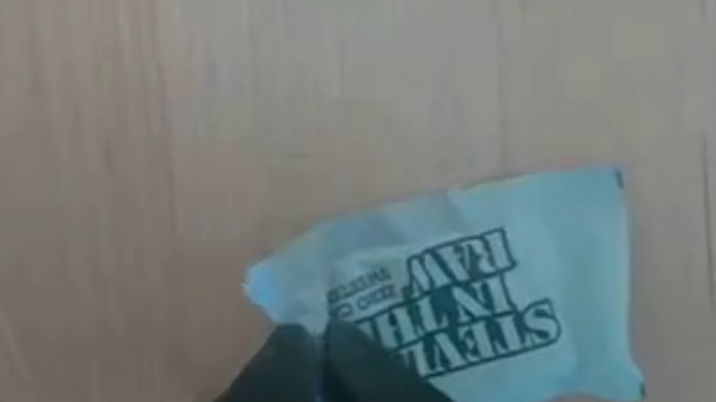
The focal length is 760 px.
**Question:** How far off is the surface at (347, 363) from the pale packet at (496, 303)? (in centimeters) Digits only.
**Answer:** 2.4

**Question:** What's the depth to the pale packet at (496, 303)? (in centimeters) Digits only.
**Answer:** 10.6

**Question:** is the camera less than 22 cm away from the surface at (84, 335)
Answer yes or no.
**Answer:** Yes

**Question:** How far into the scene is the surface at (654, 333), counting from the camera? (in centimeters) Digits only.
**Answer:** 10.8

